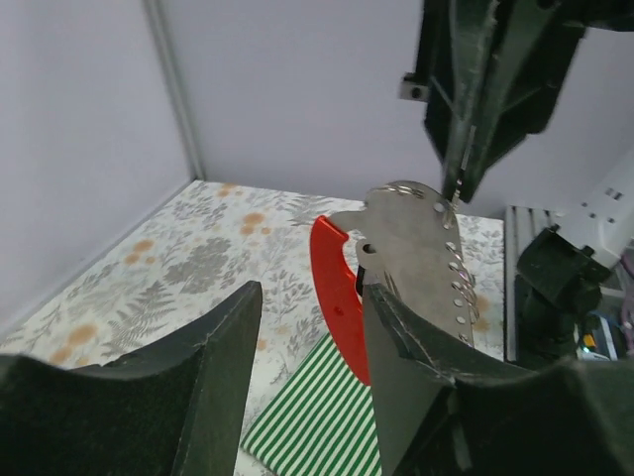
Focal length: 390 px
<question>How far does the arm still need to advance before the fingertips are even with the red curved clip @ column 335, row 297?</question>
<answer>1.2 inches or so.</answer>
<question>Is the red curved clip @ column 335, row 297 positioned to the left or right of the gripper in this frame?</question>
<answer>right</answer>
